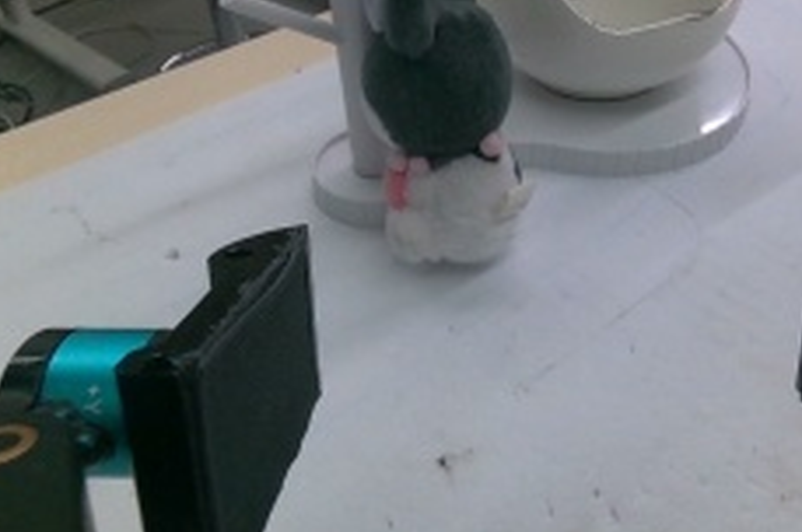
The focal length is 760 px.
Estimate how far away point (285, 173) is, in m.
0.365
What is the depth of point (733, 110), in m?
0.384
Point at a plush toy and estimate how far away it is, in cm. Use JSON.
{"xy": [439, 64], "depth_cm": 26.7}
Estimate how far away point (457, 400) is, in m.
0.275
